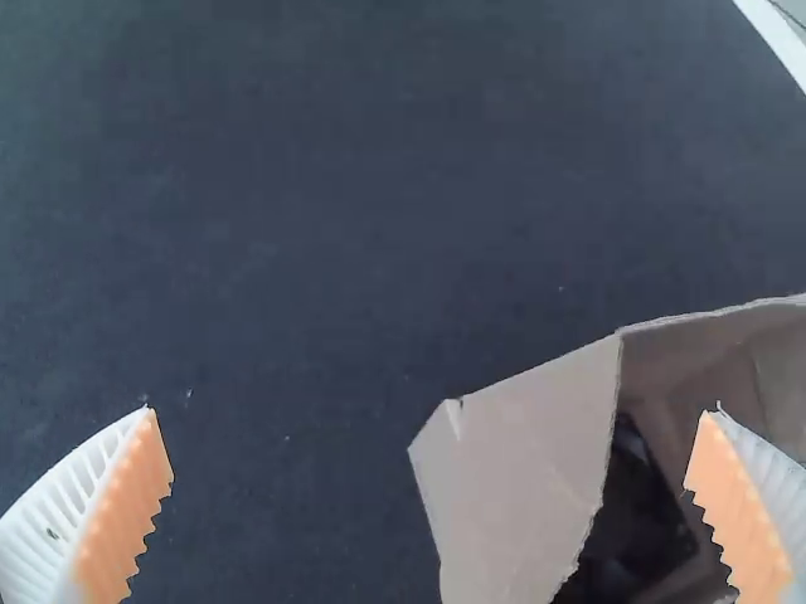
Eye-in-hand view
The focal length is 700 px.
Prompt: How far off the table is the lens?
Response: It's 34.8 centimeters up.

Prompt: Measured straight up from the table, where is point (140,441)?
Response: It's 22.8 centimeters up.

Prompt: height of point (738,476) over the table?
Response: It's 25.9 centimeters up.

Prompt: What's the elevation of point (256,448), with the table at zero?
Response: It's 0.0 centimeters up.

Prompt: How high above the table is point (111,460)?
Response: It's 23.3 centimeters up.

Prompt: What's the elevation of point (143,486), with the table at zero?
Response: Its height is 22.5 centimeters.

